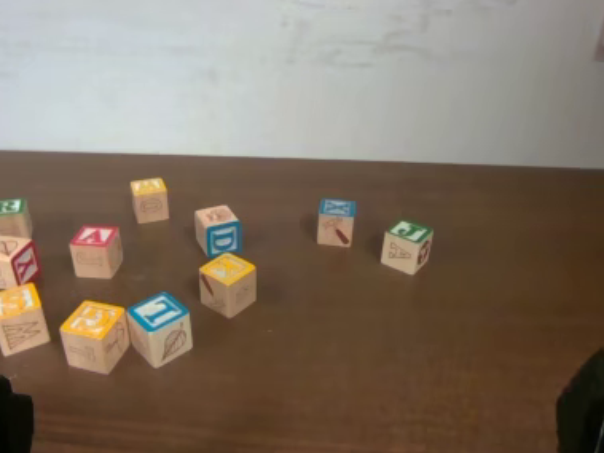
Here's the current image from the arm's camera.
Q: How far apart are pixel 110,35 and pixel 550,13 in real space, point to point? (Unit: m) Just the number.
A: 0.481
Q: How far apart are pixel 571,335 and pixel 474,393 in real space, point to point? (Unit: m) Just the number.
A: 0.105
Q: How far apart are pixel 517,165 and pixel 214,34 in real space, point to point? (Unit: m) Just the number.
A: 0.398
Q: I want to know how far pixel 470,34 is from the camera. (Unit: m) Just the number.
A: 0.575
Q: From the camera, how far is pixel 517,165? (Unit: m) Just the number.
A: 0.654
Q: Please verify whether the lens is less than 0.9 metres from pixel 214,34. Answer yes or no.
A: Yes.
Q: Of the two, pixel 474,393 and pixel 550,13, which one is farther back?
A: pixel 550,13
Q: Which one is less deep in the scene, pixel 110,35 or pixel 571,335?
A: pixel 571,335
